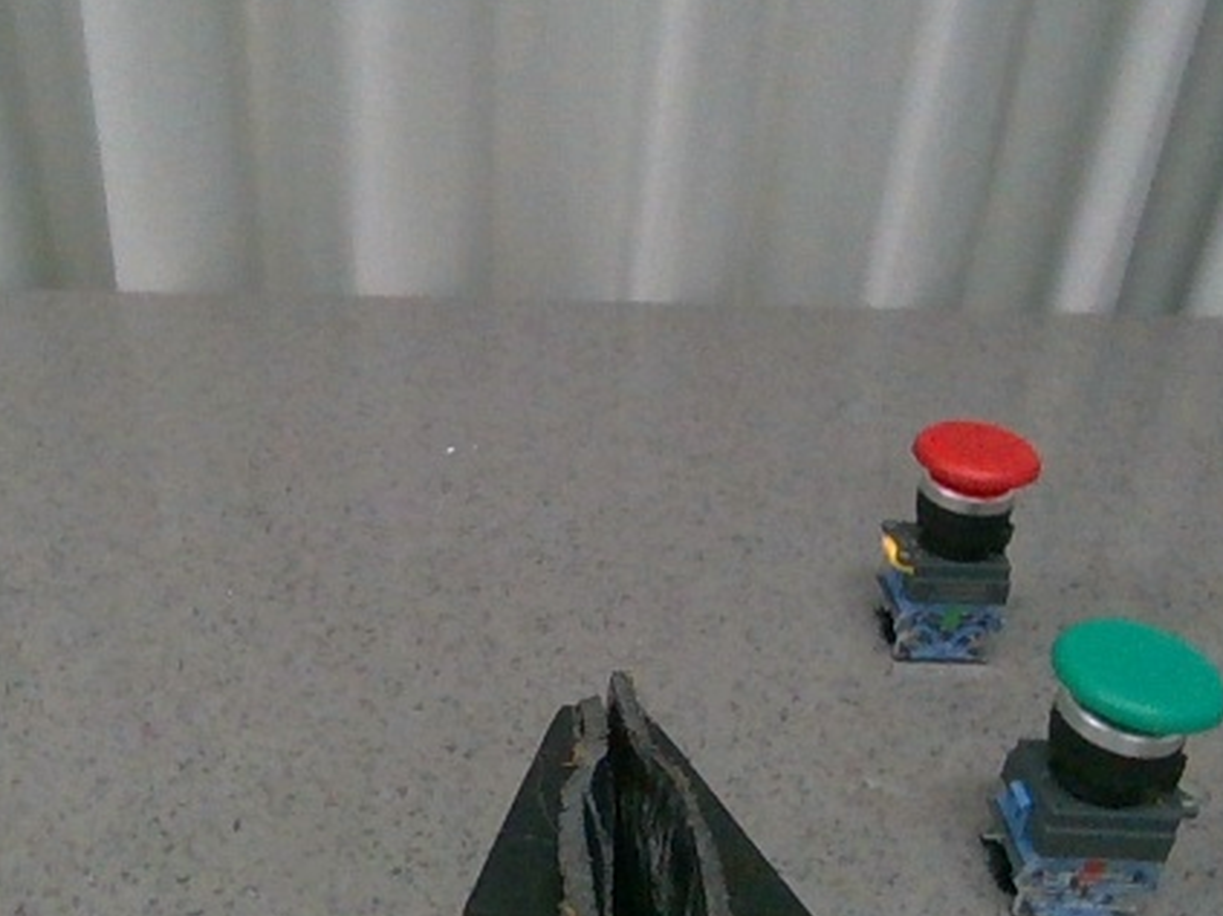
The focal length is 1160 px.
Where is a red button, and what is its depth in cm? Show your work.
Position in the image: (975, 460)
Endpoints: (917, 460), (1039, 460)
Span in the image = 1039 − 917 = 122 px
Actual span ≈ 3.6 cm
Depth = focal length × actual span / span in the image = 1160 × 3.6 / 122 = 34.2 cm
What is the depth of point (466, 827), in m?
0.322
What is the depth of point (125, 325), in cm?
64.1
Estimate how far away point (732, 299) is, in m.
0.688
